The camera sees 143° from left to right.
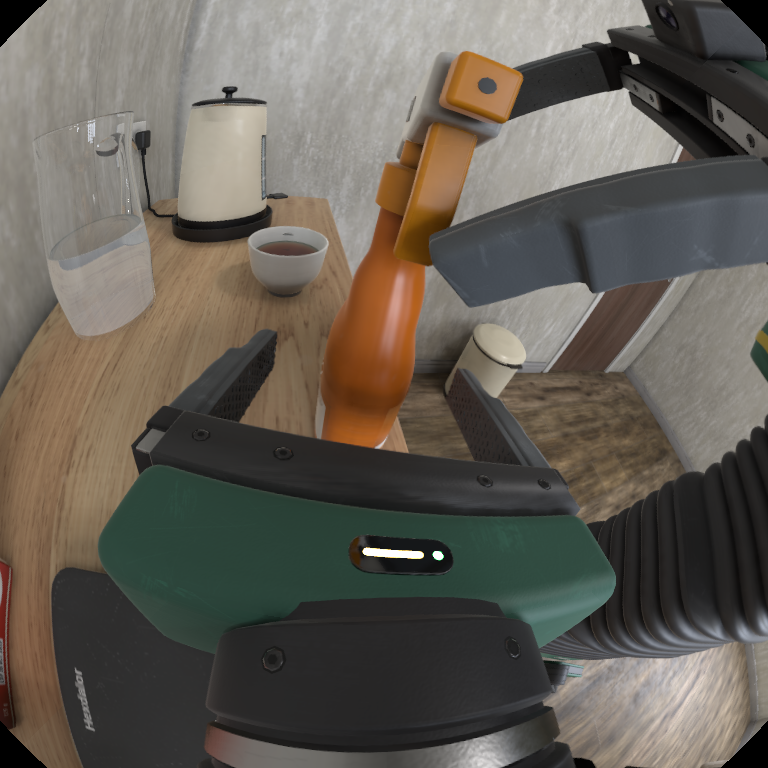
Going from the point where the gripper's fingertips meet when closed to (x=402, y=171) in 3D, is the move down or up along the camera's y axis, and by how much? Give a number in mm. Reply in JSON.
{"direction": "up", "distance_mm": 69}

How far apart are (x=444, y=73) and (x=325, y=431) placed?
0.588 feet

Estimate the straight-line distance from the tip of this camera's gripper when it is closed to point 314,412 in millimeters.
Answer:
73

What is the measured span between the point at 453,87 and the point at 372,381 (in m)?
0.122

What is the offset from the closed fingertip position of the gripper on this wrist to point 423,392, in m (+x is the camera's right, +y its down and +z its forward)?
(0.194, 0.050, 1.230)

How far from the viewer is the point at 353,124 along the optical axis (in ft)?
2.044

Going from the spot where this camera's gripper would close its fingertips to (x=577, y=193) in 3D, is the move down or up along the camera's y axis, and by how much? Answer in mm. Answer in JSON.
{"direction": "up", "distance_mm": 31}

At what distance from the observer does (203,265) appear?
0.337 meters

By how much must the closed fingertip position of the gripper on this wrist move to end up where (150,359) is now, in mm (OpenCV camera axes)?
(-201, -12, 38)

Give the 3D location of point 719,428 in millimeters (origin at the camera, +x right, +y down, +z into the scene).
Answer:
(2534, 336, 1302)

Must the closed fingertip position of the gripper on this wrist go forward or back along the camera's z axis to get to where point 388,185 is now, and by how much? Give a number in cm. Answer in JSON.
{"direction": "back", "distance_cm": 8.2}

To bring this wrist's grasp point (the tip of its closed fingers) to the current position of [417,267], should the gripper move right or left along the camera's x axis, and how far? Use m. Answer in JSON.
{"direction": "right", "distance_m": 0.026}

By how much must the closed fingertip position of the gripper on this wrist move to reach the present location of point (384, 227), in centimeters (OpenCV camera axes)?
(1.1, -5.5, -6.7)

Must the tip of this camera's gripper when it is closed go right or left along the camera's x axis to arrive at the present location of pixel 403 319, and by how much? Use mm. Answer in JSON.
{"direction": "right", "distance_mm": 20}

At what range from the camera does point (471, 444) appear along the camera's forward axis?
14.9 cm

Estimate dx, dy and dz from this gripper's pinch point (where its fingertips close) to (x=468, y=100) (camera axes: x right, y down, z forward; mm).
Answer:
(30, -54, -138)

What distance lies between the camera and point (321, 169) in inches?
27.91

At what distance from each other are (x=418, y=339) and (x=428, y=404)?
294 mm

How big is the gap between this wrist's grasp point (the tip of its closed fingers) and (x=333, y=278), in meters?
0.234

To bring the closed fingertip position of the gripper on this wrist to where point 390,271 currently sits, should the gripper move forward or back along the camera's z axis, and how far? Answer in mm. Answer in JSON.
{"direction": "back", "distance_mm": 57}
